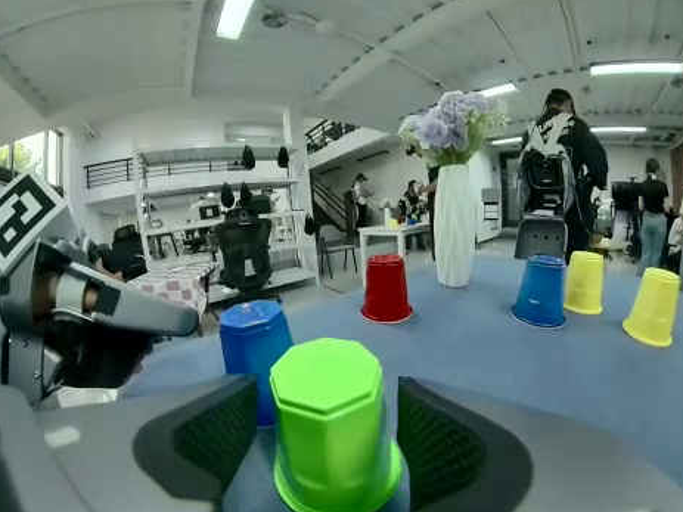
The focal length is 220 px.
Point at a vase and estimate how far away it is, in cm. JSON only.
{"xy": [453, 225], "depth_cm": 33.8}
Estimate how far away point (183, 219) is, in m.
6.098
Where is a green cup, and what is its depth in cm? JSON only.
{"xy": [338, 464], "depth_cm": 6.9}
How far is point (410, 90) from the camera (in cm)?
294.8
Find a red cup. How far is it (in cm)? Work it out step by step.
Position in the image: (384, 298)
Endpoints: (366, 288), (406, 288)
Span in pixels = 406 - 366 = 40 px
True span ≈ 5.2 cm
Depth = focal length × true span / span in pixels = 220 × 5.2 / 40 = 28.6 cm
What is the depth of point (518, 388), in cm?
13.5
